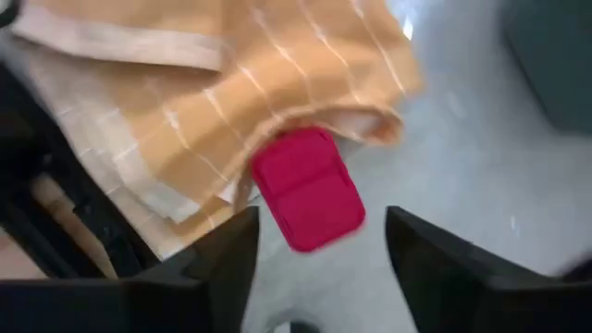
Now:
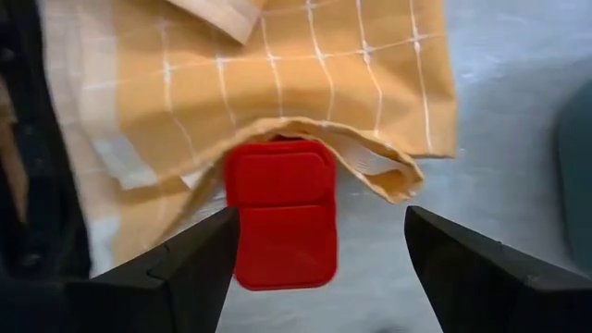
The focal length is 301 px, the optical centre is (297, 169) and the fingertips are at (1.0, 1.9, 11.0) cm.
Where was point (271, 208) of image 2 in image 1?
[300, 189]
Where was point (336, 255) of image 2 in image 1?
[360, 203]
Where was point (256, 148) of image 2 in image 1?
[268, 148]
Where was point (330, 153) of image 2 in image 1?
[325, 129]
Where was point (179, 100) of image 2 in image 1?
[192, 136]
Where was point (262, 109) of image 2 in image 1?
[257, 116]
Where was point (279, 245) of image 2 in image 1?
[316, 213]
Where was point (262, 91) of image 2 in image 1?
[251, 101]
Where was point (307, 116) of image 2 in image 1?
[294, 106]
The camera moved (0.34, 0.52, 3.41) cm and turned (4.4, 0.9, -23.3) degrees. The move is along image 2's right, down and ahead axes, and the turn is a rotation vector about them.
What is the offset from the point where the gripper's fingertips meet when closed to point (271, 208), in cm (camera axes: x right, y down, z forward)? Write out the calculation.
In image 1: (300, 189)
Lens distortion: small, but the parallax is too slight for a reliable depth
Depth by eye ≈ 12.2 cm
Right of the camera = (x - centre x) * depth / focal length = (271 - 297) * 12.2 / 301 = -1.1 cm
Down from the camera = (y - centre y) * depth / focal length = (208 - 169) * 12.2 / 301 = 1.6 cm
Offset = (right, down, depth) - fingertips = (-1.1, 1.6, 12.2) - (1.0, 1.9, 11.0) = (-2.1, -0.3, 1.2) cm
Is that point where the fingertips would close? maybe
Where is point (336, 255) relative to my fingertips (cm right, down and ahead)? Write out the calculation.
In image 1: (360, 203)
Lens distortion: small
Without the rotation = (360, 203) rotated by (-4.4, -0.9, 23.3) degrees = (333, 248)
Shift in y = 248 - 255 = -7 px, too small to triangulate
Depth by eye ≈ 12.6 cm
Right of the camera = (x - centre x) * depth / focal length = (336 - 297) * 12.6 / 301 = 1.6 cm
Down from the camera = (y - centre y) * depth / focal length = (255 - 169) * 12.6 / 301 = 3.6 cm
Offset = (right, down, depth) - fingertips = (1.6, 3.6, 12.6) - (1.0, 1.9, 11.0) = (0.6, 1.7, 1.6) cm
Is that point where the fingertips would close? no
